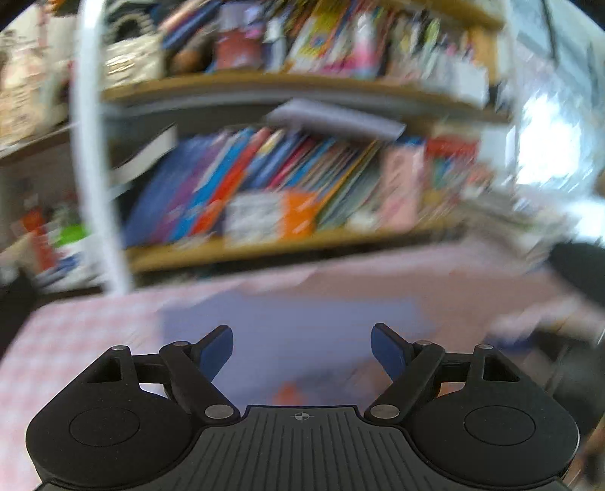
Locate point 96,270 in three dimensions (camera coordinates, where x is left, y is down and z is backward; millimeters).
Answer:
(404, 19, -444)

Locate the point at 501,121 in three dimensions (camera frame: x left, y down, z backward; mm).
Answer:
(-537, -378, -550)

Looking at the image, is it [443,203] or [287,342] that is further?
[443,203]

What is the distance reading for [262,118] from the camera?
497mm

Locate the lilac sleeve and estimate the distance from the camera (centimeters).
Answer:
(295, 321), 30.6 centimeters

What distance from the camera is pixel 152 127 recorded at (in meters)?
0.486

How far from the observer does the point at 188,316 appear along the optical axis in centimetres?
31.3

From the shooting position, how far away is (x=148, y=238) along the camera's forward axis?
476mm

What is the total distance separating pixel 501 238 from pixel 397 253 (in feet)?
0.836

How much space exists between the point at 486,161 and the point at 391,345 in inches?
29.70

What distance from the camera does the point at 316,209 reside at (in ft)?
1.786

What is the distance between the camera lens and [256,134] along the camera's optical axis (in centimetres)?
46.9

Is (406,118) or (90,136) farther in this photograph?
(406,118)

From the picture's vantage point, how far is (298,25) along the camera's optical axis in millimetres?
398

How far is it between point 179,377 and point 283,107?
44.8 cm

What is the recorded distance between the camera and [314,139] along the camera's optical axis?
503 mm

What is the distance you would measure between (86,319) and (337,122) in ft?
1.679

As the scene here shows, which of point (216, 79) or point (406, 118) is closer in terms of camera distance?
point (216, 79)
